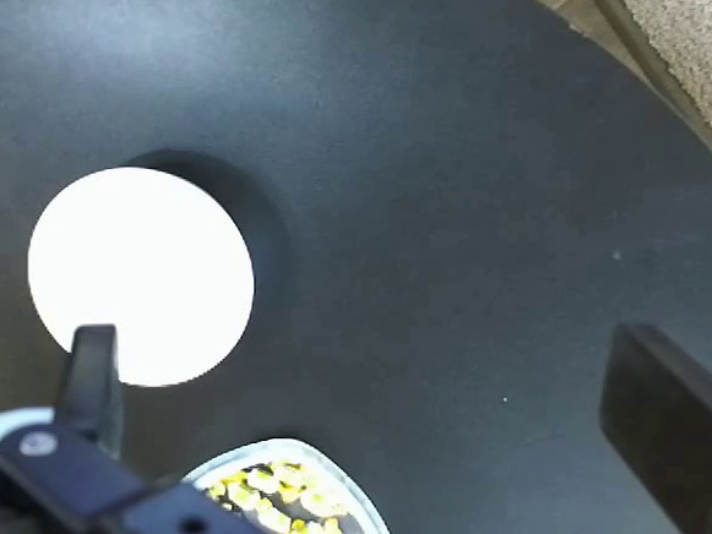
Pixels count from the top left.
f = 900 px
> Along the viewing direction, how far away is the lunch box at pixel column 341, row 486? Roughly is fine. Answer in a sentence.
The distance from the camera to the lunch box at pixel column 341, row 486 is 0.68 metres.
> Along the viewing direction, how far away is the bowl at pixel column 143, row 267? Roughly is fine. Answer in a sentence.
The distance from the camera to the bowl at pixel column 143, row 267 is 0.69 metres.
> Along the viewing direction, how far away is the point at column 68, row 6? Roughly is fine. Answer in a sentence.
The distance from the camera to the point at column 68, row 6 is 0.64 metres.
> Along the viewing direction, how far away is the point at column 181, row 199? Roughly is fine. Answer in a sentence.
The distance from the camera to the point at column 181, row 199 is 0.61 metres.
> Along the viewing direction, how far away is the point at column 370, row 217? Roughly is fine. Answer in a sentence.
The distance from the camera to the point at column 370, row 217 is 0.68 metres.
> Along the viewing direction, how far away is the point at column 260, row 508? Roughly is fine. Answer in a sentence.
The distance from the camera to the point at column 260, row 508 is 0.74 metres.
